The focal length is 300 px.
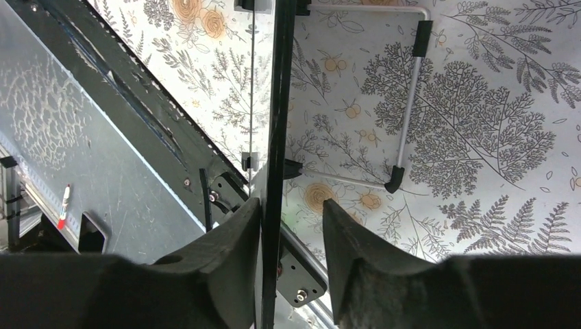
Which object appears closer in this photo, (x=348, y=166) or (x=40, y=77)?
(x=348, y=166)

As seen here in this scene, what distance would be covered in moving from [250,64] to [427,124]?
0.18m

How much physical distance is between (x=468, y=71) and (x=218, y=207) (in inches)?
12.66

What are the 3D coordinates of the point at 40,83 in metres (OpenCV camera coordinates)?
(-0.437, -0.145, 0.508)

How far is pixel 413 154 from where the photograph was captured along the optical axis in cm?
26.3

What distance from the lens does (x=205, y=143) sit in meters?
0.37

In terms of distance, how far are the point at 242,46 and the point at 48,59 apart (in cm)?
37.8

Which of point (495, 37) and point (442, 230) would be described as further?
point (442, 230)

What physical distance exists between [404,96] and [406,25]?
0.178 ft

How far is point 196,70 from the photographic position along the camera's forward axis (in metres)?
0.34

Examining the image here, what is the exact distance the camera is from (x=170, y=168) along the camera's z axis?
423mm

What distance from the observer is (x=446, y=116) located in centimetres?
24.0

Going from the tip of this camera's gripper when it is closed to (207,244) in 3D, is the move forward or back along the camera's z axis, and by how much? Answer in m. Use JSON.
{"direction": "back", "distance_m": 0.062}

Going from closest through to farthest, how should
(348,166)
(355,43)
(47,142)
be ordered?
(355,43)
(348,166)
(47,142)

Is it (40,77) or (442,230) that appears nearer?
(442,230)

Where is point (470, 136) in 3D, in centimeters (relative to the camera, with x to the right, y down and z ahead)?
(14.2, -2.6, 23.7)

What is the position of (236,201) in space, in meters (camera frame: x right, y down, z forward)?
(-0.072, 0.042, 0.380)

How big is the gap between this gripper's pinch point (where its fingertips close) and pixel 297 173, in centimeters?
17.4

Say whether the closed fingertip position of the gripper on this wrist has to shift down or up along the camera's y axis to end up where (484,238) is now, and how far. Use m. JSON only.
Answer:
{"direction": "down", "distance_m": 0.045}

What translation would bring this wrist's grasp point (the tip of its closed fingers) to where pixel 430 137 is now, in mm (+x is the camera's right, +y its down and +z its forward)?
(117, -43, 102)

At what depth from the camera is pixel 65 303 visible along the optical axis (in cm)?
3.2

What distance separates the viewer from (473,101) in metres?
0.23

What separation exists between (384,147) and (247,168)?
0.16 meters

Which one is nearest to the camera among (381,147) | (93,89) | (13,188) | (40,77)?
(381,147)

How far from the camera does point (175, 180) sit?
426mm

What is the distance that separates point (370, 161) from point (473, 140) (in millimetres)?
86

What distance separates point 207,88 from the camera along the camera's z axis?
13.52 inches
